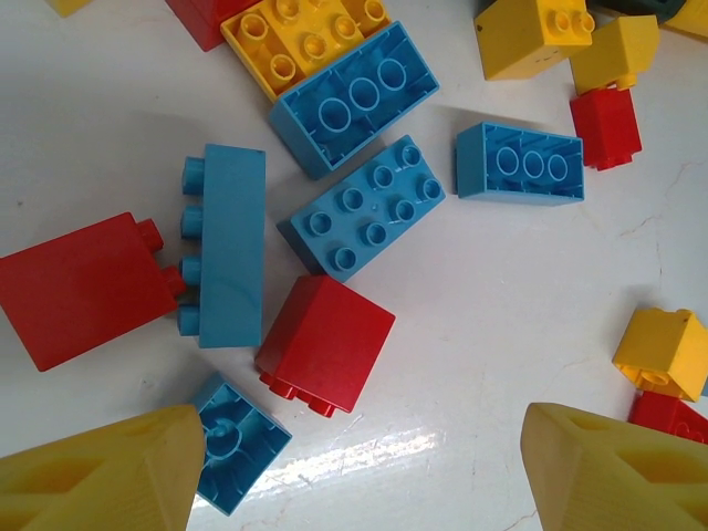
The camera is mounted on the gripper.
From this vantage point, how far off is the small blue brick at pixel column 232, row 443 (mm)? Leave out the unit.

149

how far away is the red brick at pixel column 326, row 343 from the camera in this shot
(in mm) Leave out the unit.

149

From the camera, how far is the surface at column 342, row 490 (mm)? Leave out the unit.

182

